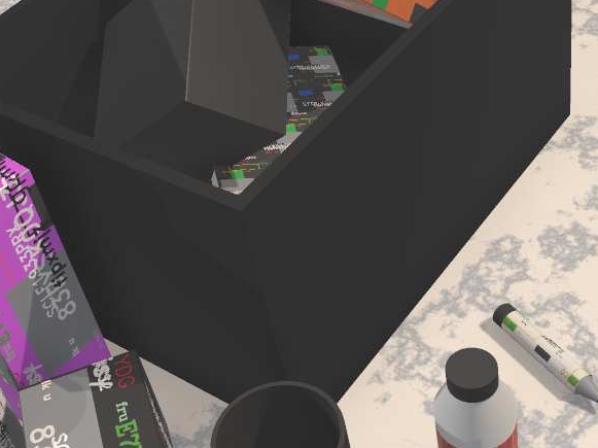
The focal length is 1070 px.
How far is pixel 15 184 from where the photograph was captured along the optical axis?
65.3 centimetres

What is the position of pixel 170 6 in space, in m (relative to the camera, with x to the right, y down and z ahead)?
(-0.090, -0.152, 0.748)

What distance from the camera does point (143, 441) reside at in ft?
2.13

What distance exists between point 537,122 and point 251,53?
0.28m

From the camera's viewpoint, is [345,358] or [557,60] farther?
[557,60]

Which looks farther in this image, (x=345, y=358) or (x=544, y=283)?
(x=544, y=283)

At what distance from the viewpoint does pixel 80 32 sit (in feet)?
2.76

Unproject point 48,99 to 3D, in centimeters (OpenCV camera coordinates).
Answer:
(-19.6, -9.8, 83.7)

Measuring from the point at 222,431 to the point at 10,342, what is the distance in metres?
0.17

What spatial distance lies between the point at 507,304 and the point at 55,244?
12.71 inches

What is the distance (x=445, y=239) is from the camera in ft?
2.67

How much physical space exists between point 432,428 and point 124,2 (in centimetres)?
42.0

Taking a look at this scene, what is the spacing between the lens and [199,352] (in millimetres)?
743

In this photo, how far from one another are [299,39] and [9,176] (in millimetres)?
488

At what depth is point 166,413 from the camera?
0.77 m

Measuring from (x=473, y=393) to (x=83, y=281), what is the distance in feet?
1.05

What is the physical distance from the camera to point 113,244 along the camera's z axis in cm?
71.4

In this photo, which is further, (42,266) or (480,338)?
(480,338)

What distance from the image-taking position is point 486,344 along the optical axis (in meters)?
0.77

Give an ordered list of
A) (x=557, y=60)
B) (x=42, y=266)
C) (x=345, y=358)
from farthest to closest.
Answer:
(x=557, y=60) > (x=345, y=358) > (x=42, y=266)

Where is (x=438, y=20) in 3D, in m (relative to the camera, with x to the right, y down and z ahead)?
(0.091, -0.133, 0.696)

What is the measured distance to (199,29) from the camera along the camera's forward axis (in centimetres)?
71.6

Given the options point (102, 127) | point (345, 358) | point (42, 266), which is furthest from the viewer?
point (102, 127)
